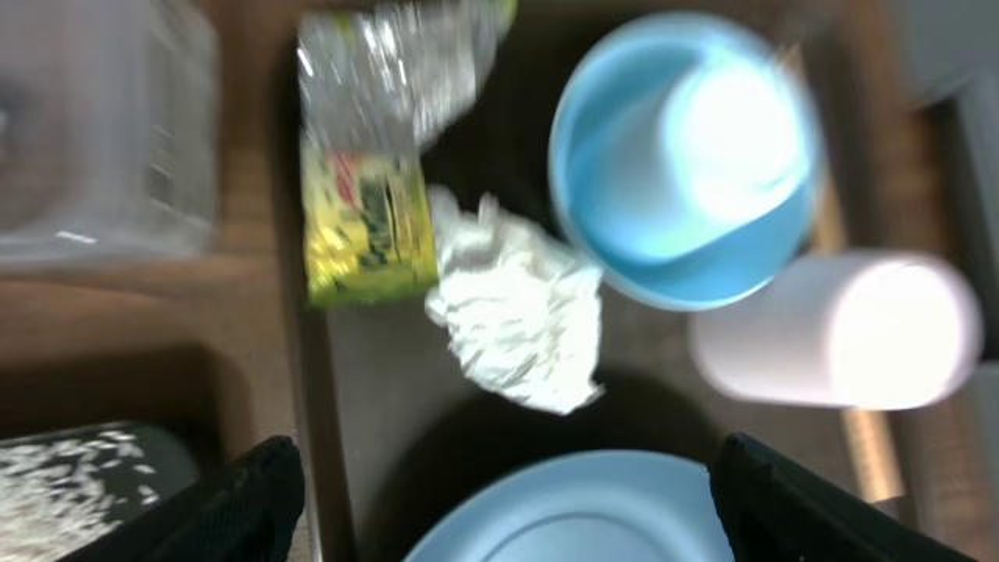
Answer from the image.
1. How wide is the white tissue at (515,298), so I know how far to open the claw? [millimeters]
74 millimeters.
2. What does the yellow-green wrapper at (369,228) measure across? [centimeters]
5.3 centimeters.
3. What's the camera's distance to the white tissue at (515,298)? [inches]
8.2 inches.
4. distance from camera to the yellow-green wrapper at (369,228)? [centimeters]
22.5 centimeters.
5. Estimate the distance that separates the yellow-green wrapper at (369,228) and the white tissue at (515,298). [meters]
0.074 meters.
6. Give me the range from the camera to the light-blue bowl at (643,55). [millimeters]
217 millimeters.
